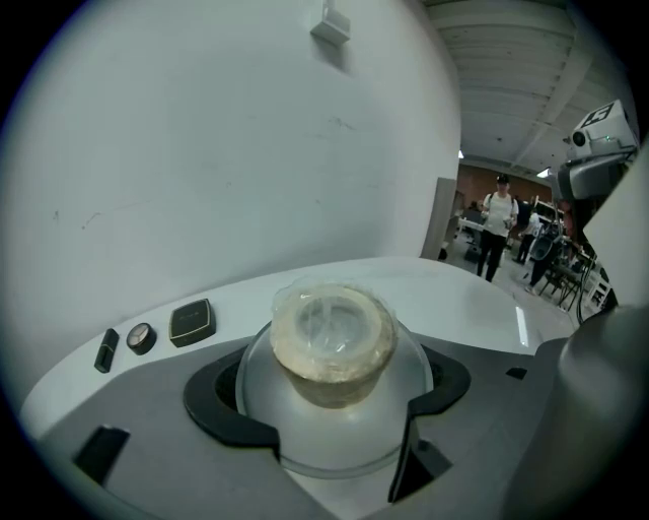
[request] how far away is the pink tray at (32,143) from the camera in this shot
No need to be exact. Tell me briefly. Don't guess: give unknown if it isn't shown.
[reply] unknown
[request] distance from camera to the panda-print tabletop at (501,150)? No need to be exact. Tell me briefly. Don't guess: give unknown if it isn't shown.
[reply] unknown
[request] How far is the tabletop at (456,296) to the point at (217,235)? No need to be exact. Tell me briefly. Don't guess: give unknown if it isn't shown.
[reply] They're about 47 cm apart.
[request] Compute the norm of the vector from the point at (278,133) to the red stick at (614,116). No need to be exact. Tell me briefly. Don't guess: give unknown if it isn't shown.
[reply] unknown
